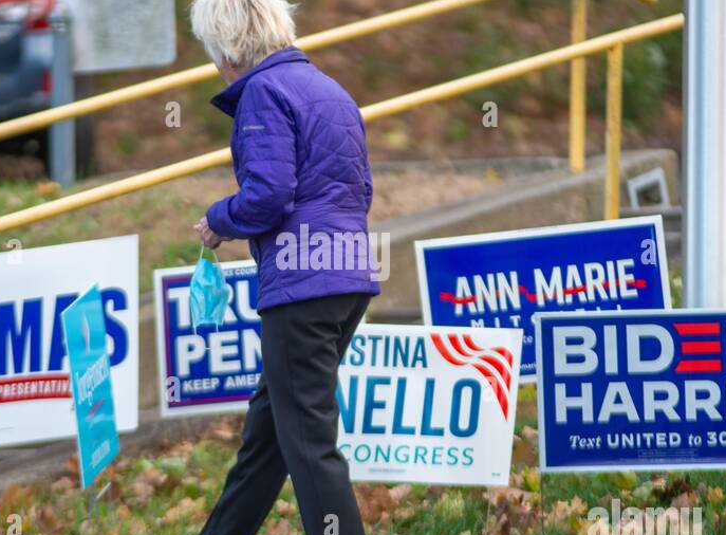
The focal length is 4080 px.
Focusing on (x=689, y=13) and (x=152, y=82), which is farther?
(x=152, y=82)

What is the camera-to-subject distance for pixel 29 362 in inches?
641

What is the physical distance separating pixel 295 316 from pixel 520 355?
3.29 m

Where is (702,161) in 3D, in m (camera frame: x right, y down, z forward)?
(1.28, -0.40, 15.47)

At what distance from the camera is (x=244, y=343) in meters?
16.9

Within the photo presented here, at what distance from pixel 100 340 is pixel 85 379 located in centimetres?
32

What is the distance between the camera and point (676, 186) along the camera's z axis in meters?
22.3

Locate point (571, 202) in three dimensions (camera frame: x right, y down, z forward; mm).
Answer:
(1038, -324, 20387)

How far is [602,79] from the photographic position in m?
28.2

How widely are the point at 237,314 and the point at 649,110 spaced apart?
1094 cm

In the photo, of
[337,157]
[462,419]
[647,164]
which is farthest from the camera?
[647,164]

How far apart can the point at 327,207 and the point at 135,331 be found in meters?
4.03

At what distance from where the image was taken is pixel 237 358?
1695 centimetres

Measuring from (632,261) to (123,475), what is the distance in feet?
7.34

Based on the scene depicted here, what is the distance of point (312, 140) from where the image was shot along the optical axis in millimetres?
12526

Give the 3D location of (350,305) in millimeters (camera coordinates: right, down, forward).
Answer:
(-39, 116, 12632)

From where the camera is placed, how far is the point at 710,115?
607 inches

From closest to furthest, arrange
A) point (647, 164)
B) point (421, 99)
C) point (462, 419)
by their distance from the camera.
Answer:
point (462, 419), point (421, 99), point (647, 164)

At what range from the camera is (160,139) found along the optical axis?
2961 centimetres

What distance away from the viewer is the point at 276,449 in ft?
42.7

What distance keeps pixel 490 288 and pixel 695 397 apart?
2084 millimetres

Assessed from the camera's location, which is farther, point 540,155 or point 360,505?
point 540,155
